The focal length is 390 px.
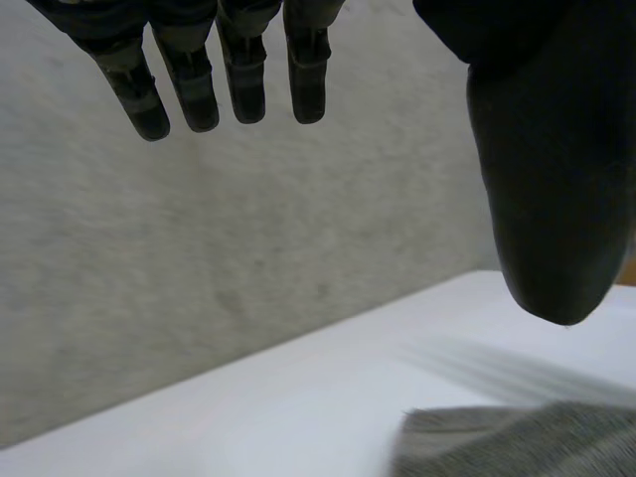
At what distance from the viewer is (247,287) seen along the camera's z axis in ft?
2.190

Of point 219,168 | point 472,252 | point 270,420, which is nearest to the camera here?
point 270,420

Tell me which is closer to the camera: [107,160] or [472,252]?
[107,160]

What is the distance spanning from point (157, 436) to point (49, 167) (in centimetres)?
37.7

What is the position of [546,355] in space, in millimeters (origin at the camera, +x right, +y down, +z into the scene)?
(288, 144, 491)

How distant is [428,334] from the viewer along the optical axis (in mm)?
628

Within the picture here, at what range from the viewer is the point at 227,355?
65.3 cm

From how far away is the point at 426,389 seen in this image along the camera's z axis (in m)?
0.469

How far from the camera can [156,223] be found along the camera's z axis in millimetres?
589

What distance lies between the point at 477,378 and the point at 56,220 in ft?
1.915

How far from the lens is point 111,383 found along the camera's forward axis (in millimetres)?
566

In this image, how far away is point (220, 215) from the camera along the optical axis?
2.090 feet

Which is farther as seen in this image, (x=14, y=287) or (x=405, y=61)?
(x=405, y=61)

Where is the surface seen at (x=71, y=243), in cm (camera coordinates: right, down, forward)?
(-34.1, 0.3, 53.3)

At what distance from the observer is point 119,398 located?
0.571 m

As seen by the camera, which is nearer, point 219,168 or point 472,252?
point 219,168

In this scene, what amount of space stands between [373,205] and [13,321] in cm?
61.4

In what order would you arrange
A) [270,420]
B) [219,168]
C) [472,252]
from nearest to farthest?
1. [270,420]
2. [219,168]
3. [472,252]

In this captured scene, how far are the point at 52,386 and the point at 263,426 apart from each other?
31.2 cm

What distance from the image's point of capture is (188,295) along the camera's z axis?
617mm

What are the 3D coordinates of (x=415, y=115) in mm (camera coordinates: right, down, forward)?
(210, -274, 844)

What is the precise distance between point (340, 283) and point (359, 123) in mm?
318

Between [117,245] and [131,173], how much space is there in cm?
10.8
